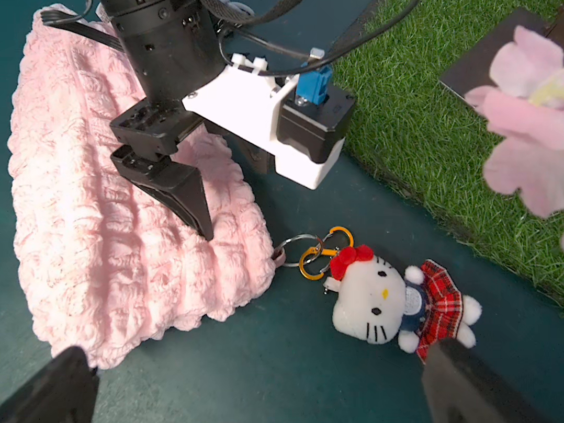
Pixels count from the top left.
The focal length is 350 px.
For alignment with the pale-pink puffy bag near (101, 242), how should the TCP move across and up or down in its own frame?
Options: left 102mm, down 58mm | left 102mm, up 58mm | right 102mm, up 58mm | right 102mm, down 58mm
left 102mm, down 58mm
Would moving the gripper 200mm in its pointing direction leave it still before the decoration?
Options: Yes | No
No
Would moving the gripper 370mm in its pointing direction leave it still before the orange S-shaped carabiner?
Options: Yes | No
No
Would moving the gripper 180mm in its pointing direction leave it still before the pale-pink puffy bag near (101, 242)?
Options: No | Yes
No
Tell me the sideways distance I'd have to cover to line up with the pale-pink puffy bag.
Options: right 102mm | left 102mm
left 102mm
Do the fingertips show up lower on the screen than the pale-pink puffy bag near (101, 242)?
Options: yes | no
yes
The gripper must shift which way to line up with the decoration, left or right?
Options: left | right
right
